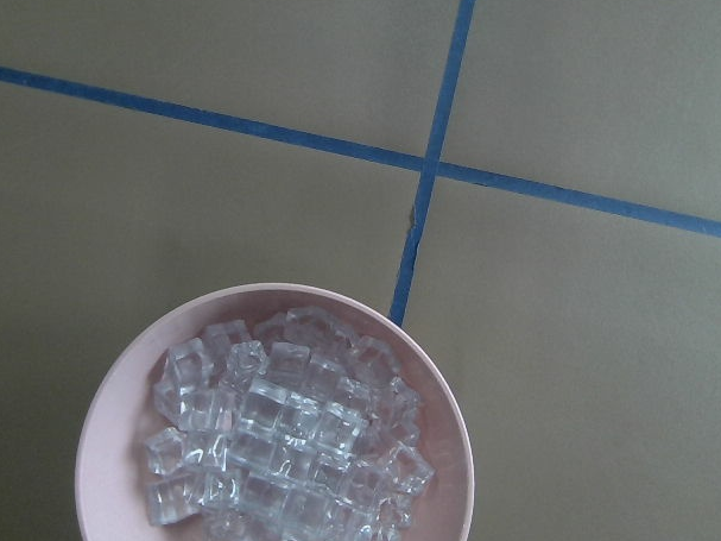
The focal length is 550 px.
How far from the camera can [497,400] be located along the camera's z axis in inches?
14.76

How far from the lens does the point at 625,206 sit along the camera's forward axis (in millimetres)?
377

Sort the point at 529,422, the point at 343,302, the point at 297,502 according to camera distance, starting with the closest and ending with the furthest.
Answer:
the point at 343,302, the point at 297,502, the point at 529,422

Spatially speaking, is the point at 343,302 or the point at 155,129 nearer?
the point at 343,302

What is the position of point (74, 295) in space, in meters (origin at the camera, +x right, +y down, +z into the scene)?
(-0.197, 0.017, 0.377)

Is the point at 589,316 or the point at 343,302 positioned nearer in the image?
the point at 343,302

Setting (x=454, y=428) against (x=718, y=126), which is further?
(x=718, y=126)

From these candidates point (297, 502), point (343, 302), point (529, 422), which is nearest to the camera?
point (343, 302)

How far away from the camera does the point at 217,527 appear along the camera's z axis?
0.318 meters

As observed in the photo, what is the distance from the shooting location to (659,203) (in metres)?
0.378

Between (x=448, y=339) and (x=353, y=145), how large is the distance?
148mm

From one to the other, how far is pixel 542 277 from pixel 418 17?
0.199 metres

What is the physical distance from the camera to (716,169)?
0.378m

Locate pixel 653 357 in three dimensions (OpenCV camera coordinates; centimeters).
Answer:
(20.0, 5.9, 37.6)

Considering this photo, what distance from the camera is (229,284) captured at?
377 millimetres

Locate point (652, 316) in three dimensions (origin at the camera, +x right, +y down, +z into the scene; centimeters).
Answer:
(19.9, 3.2, 37.6)

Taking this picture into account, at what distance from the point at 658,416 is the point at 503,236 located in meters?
0.161

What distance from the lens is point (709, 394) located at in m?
0.375

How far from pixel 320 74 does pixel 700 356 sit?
32.4 centimetres

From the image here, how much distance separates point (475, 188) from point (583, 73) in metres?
0.109

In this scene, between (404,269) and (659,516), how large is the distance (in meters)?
0.240

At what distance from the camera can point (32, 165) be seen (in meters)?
0.379

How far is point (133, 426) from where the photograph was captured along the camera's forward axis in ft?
1.047
